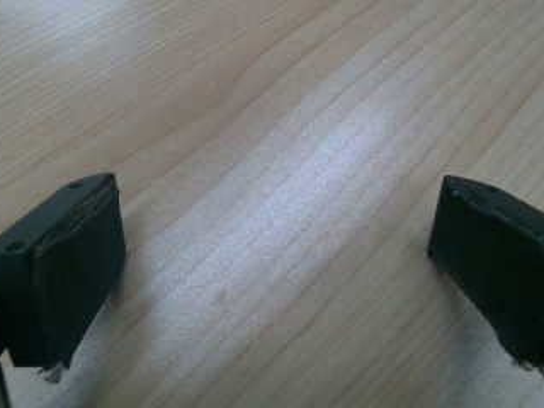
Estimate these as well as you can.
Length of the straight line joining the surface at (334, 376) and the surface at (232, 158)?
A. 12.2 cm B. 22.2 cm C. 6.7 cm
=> C. 6.7 cm
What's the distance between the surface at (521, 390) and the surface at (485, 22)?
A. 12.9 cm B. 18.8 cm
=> A. 12.9 cm
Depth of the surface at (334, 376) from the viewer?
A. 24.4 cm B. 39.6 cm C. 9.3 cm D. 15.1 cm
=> C. 9.3 cm
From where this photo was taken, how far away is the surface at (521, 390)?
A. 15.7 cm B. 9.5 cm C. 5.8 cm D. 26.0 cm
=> B. 9.5 cm
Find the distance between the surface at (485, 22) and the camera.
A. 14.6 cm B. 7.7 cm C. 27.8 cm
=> A. 14.6 cm
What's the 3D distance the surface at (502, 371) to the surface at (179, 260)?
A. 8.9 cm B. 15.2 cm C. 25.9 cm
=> A. 8.9 cm
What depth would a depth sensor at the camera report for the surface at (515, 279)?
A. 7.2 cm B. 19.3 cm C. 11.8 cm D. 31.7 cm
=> A. 7.2 cm
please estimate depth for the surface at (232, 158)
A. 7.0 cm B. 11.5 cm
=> B. 11.5 cm
